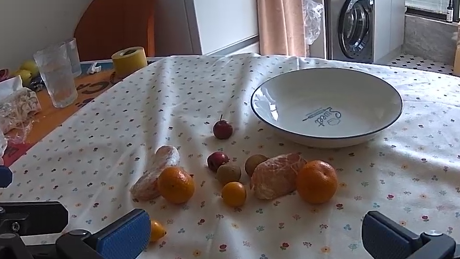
### Interpolating halfway from the small orange fruit located at (317, 181) toward the yellow tape roll, is the new point to the right or left of where you started?
Left

### Measuring each object's horizontal distance from the right edge of the image, which is closer, the small orange fruit located at (317, 181) or the yellow tape roll?
The small orange fruit

### If the camera's view of one object were obstructed by the other after lining them up, which would be getting obstructed, the small orange fruit located at (317, 181) or the yellow tape roll?
The yellow tape roll

### Suppose the planner mirrors the frame horizontally. Which side, left or right, holds the white bowl located at (315, 107)?
Left

### Under the convention that brightness falls off with distance from the lens in a depth image, which object shows up more dimly, the small orange fruit located at (317, 181) or the yellow tape roll?
The yellow tape roll

